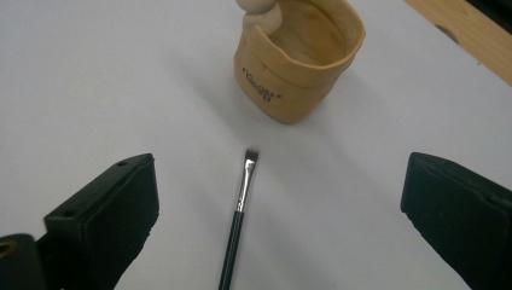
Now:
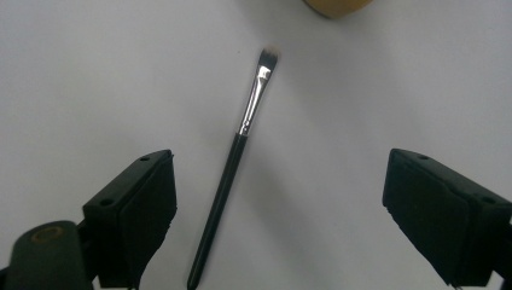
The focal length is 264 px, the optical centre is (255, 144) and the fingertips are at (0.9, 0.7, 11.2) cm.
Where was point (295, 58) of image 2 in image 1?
[271, 152]
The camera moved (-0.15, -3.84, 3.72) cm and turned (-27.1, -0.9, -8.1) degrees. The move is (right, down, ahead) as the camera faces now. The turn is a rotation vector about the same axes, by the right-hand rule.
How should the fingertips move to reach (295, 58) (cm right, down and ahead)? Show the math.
In image 1: (271, 152)
Lens distortion: small
Corrected for the turn = (271, 152) rotated by (27.1, 0.9, 8.1) degrees = (285, 22)
Disparity in y = 22 - 58 = -36 px
Pixels from centre = 22 - 144 = -122 px
Depth = (focal length * move down - pixels from centre * move ahead) / disparity = (264 * (-3.84) - (-122) * 3.72) / (-36) = (-1013.76 - (-453.84)) / (-36) = -559.92 / (-36) = 15.6 cm
Right of the camera = (x - centre x) * depth / focal length = (295 - 255) * 15.6 / 264 = 2.4 cm
Down from the camera = (y - centre y) * depth / focal length = (58 - 144) * 15.6 / 264 = -5.1 cm
From the fingertips = (right, down, depth) - fingertips = (2.4, -5.1, 15.6) - (0.9, 0.7, 11.2) = (1.5, -5.8, 4.4) cm
Would closing now pinch that exact spot? no
